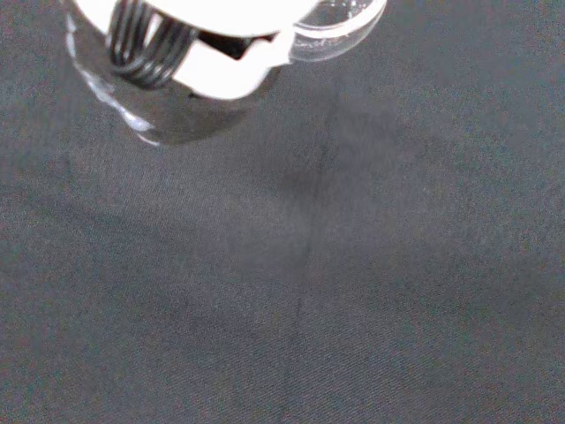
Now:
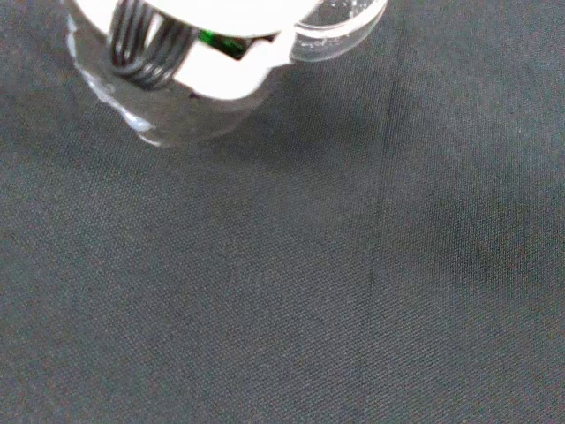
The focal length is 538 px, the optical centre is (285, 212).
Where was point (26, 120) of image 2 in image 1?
[33, 183]
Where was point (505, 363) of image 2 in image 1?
[402, 373]
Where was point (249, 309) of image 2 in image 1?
[201, 329]
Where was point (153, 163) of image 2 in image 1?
[130, 216]
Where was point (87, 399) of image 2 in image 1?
[75, 396]
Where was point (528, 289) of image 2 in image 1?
[424, 315]
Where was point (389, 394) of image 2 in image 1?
[309, 396]
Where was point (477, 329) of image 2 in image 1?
[381, 346]
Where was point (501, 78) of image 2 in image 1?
[412, 147]
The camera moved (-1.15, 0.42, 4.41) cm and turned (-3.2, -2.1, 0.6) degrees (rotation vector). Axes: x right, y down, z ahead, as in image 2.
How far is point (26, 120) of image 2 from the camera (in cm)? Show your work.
Match in image 1: (33, 183)
Lens distortion: small
With the camera's turn undone = (33, 183) rotated by (3.2, 2.1, -0.6) degrees = (55, 156)
Disparity in y = 156 - 120 = 36 px
Pixels from centre = 156 - 212 = -56 px
Depth = (focal length × move down - pixels from centre × move ahead) / disparity = (538 × 0.42 - (-56) × 4.41) / 36 = (225.96 - (-246.96)) / 36 = 472.92 / 36 = 13.1 cm
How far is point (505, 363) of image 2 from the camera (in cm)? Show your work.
Match in image 1: (402, 373)
Lens distortion: small
With the camera's turn undone = (402, 373) rotated by (3.2, 2.1, -0.6) degrees = (422, 341)
Disparity in x = 422 - 505 = -83 px
Pixels from centre = 422 - 285 = 137 px
Depth = (focal length × move right - pixels from centre × move ahead) / disparity = (538 × (-1.15) - 137 × 4.41) / (-83) = (-618.7 - 604.17) / (-83) = -1222.87 / (-83) = 14.7 cm
